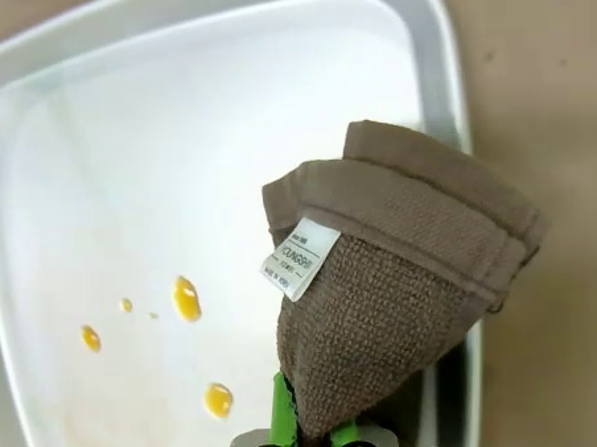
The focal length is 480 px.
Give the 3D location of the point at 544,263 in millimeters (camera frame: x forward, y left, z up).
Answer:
(179, -101, -15)

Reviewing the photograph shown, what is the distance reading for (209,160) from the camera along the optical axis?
0.214m

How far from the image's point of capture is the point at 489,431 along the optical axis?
0.191 meters

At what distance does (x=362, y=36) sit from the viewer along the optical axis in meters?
0.189

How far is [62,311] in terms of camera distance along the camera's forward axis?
0.810ft

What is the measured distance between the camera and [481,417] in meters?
0.191

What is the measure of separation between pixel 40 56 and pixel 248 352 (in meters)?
0.194

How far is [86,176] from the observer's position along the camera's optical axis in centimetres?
23.4

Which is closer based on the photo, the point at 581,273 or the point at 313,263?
the point at 313,263

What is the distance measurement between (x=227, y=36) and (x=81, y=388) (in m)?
0.208

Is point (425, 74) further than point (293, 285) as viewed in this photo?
Yes

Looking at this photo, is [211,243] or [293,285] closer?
[293,285]

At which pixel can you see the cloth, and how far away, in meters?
[400, 276], 0.107 meters

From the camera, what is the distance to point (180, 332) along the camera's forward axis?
0.227 m

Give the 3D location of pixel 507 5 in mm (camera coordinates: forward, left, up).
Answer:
(174, -86, 92)

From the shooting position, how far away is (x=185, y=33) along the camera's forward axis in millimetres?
211

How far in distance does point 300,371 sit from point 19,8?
0.903 ft

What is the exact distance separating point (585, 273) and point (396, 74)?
113 millimetres
